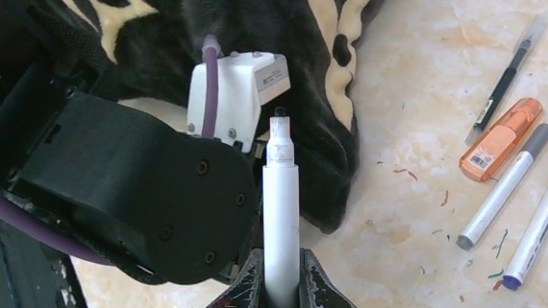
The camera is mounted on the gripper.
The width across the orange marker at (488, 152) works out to 25 mm.
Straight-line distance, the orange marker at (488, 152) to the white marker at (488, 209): 48 mm.
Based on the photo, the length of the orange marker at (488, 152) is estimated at 88 mm.
